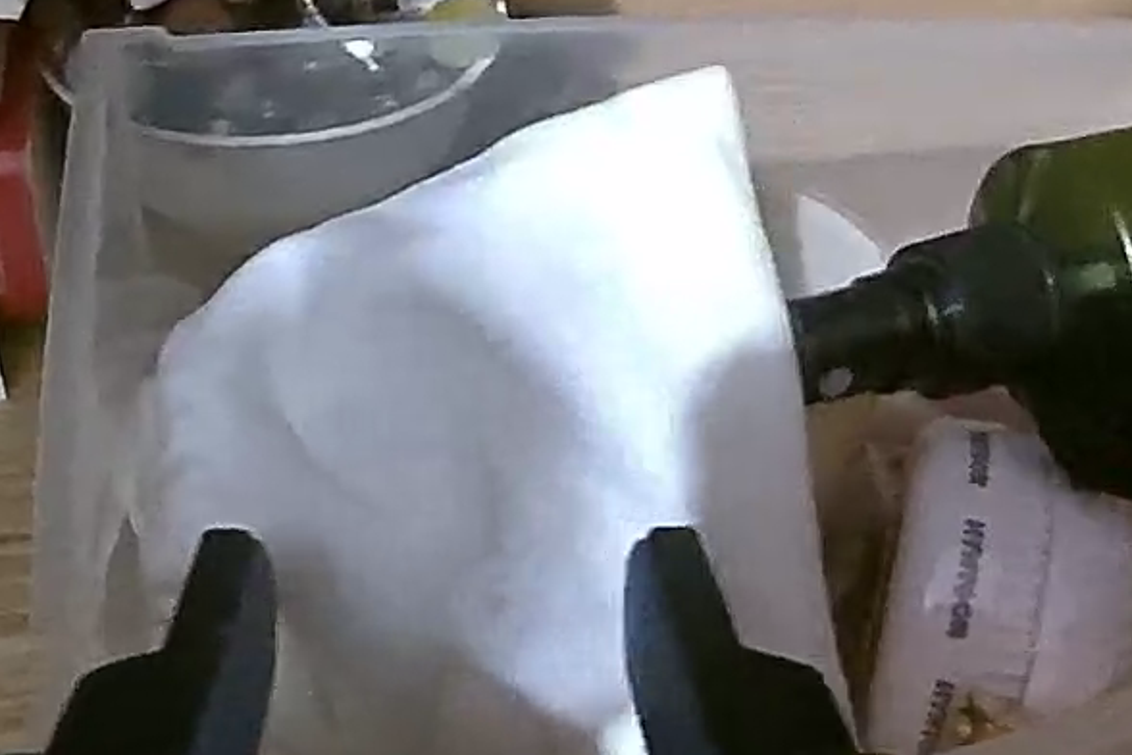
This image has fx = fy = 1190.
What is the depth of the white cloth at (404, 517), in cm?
14.3
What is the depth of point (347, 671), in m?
0.132
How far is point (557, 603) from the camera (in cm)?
13.3
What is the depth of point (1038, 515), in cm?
14.1
